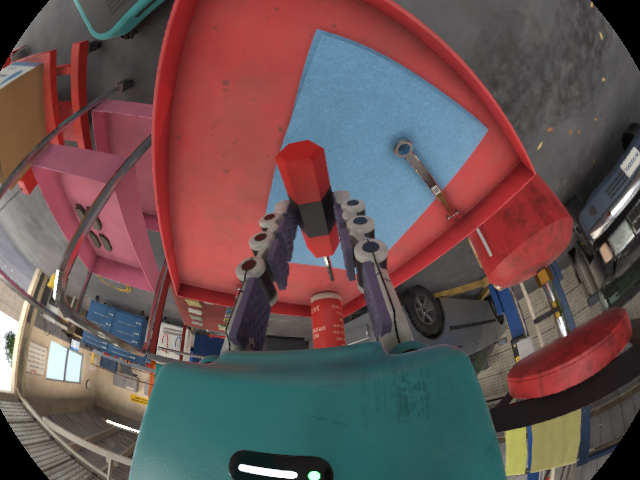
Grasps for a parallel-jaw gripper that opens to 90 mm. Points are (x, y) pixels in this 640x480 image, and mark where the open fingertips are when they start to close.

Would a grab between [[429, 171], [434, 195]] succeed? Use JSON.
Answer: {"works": false, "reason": "too_narrow"}

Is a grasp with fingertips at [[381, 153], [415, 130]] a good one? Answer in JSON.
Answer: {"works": false, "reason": "off_balance"}

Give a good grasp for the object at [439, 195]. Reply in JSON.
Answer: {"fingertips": [[422, 194], [444, 178]]}

